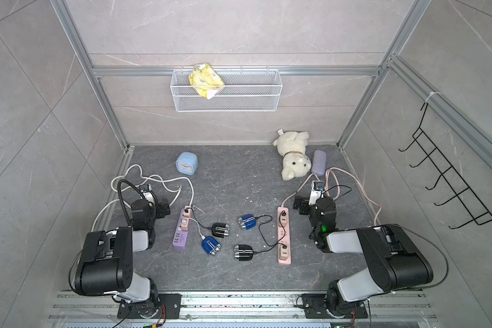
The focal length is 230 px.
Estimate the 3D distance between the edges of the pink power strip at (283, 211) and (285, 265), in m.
0.191
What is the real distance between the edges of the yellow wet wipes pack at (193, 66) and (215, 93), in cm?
13.7
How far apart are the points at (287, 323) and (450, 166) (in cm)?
69.1
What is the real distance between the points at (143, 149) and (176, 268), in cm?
65.6
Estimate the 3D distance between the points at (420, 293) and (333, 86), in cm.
84.7
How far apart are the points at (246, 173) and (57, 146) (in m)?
0.771
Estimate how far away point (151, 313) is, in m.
0.703
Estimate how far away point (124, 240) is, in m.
0.488
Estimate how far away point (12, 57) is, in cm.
60.6
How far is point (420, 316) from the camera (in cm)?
73.9
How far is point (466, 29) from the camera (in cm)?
63.2
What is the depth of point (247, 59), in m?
0.913
